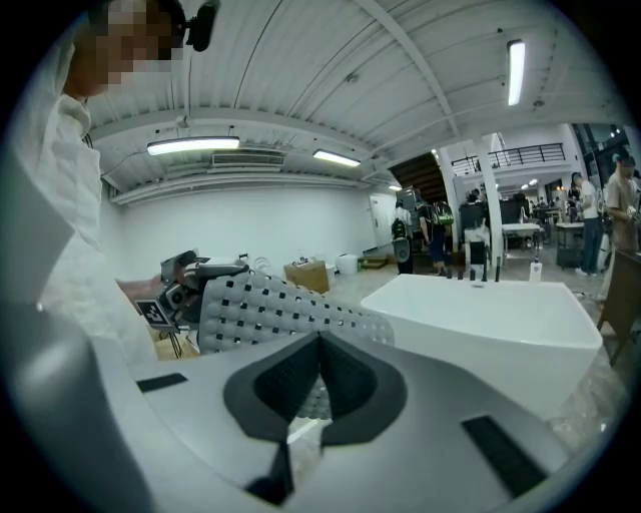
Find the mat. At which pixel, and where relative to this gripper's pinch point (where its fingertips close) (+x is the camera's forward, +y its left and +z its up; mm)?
(269,307), offset (84, 64, -13)

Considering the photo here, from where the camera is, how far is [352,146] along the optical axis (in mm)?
2455

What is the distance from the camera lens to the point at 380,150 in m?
2.973

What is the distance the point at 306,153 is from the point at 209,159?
182.4 centimetres

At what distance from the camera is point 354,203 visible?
482.1cm

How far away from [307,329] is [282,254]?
3.278m

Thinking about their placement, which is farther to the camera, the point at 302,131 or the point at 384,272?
the point at 384,272

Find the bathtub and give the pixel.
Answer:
[490, 311]

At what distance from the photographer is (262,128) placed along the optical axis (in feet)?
5.819

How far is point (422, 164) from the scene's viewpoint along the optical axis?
320.4cm

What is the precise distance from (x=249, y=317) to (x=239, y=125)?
2.614m

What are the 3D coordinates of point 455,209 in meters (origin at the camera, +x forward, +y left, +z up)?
(2.847, -3.186, 1.145)

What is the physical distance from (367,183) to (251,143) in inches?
146.63

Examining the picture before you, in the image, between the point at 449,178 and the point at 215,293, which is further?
the point at 449,178

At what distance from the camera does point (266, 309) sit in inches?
7.39

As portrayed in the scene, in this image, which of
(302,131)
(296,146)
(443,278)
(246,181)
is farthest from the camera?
(246,181)

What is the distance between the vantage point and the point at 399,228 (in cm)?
271.2

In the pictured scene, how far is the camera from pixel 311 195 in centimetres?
384.3

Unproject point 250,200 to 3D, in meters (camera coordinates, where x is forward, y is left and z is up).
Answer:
(2.943, 1.536, 1.214)
